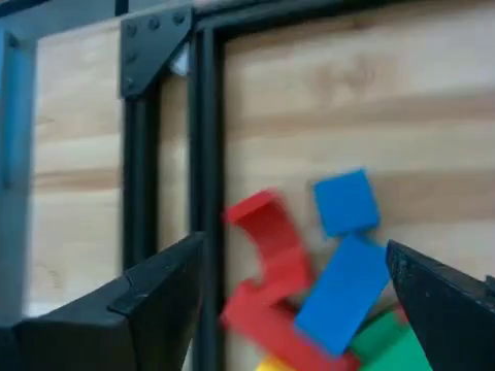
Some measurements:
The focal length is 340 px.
need width of the blue cube at (345, 201)
3.2 centimeters
how far away is the red block at (266, 232) from the camera in this shot
20.7 centimeters
What's the distance between the red block at (266, 232) and the blue cube at (345, 201)?
5.3 centimeters
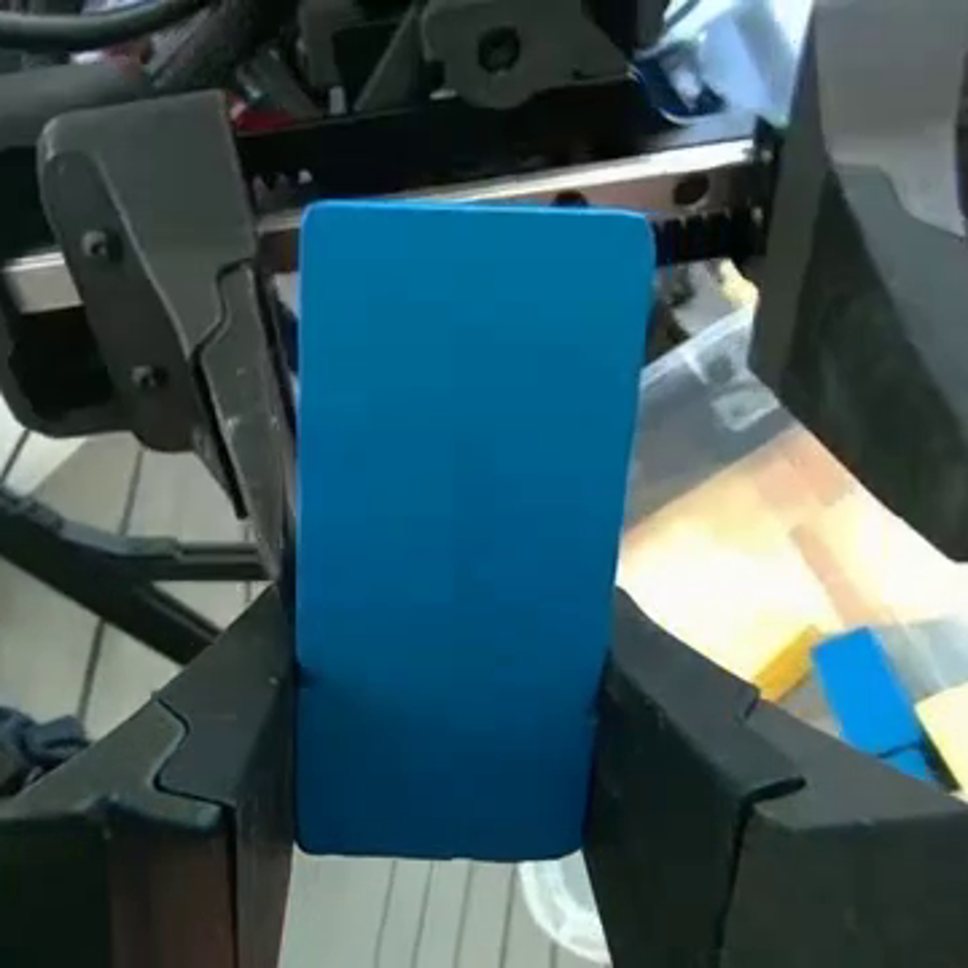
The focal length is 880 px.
need width of the blue block at (463, 525)
3.0 centimeters
how far away is the blue block at (463, 525) from the camera in this shot
8.1 centimeters
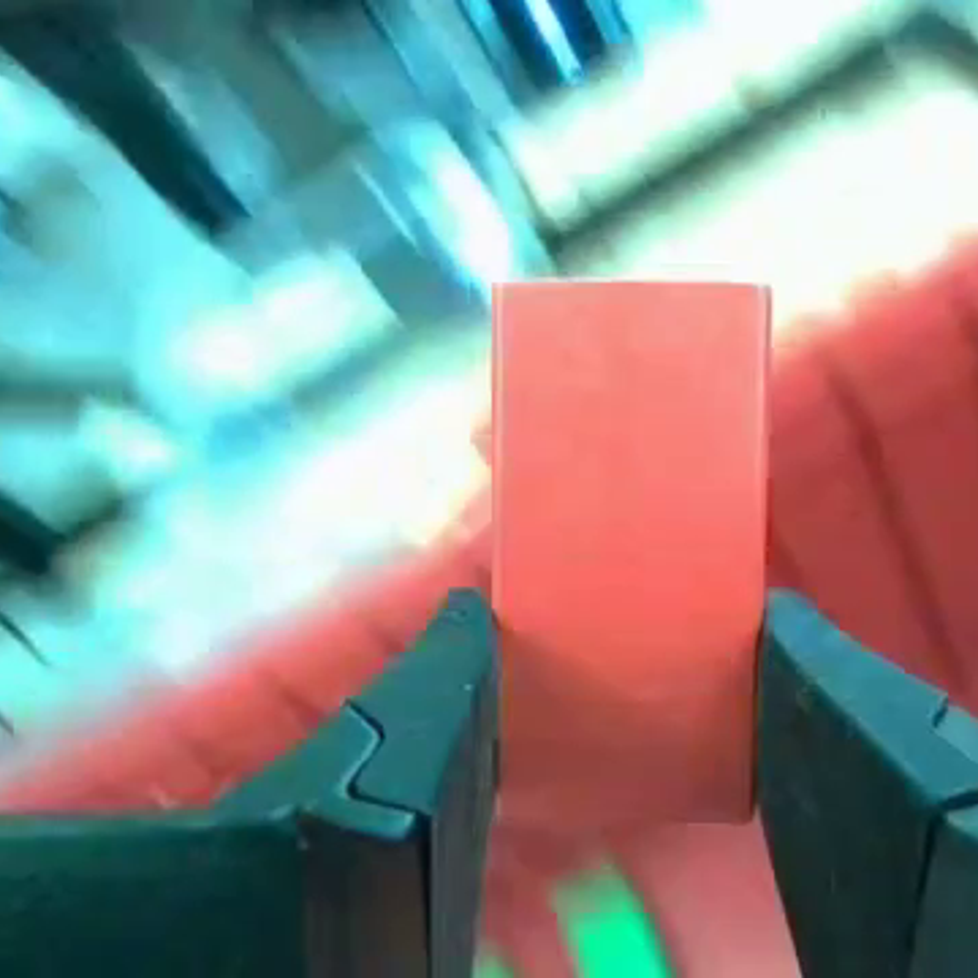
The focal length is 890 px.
need width of the red block at (634, 544)
2.9 centimeters
how far away is the red block at (634, 544) from the camera in this shot
9.6 centimeters
